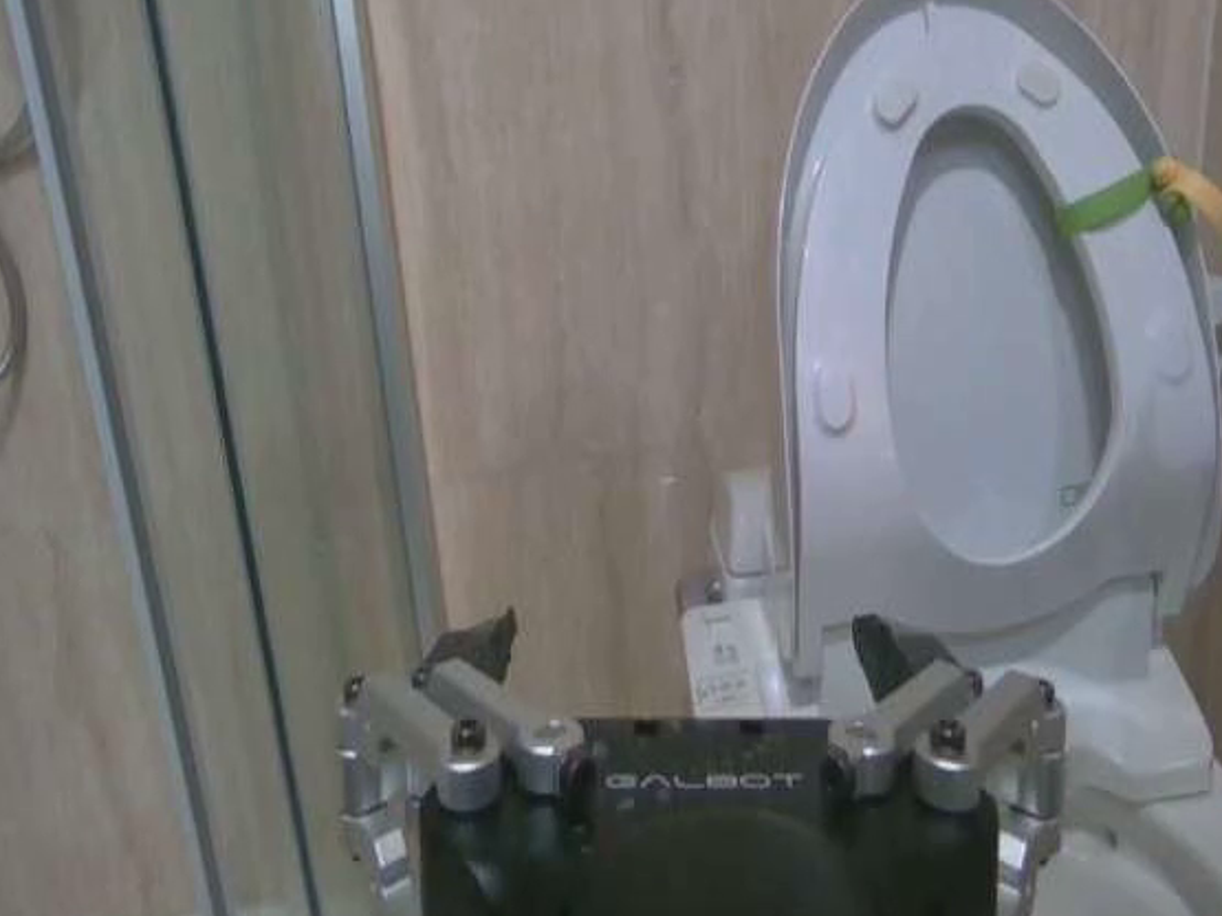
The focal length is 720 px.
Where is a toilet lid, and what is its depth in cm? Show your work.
Location: (1000, 386)
Endpoints: (780, 316), (1202, 288)
Span in pixels = sqrt((1202 - 780)**2 + (316 - 288)**2) = 423 px
Actual span ~ 37.1 cm
Depth = focal length * actual span / span in pixels = 720 * 37.1 / 423 = 63.1 cm
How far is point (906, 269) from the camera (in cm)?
67.1
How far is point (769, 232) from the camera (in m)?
0.929
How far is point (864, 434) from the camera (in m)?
0.606
